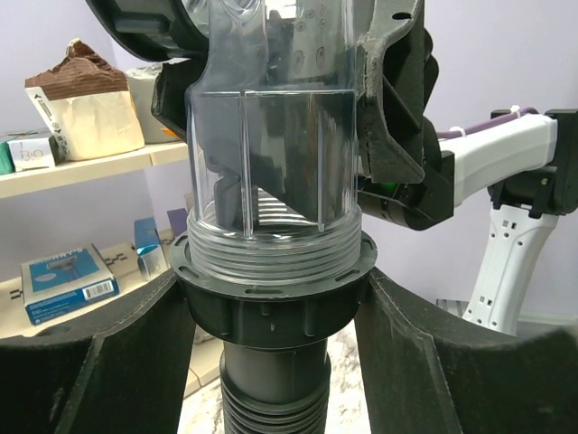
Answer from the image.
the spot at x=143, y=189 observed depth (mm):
885
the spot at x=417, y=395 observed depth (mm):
71
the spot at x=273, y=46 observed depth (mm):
85
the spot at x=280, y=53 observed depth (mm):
86
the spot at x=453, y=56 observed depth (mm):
652
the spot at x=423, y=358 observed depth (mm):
68
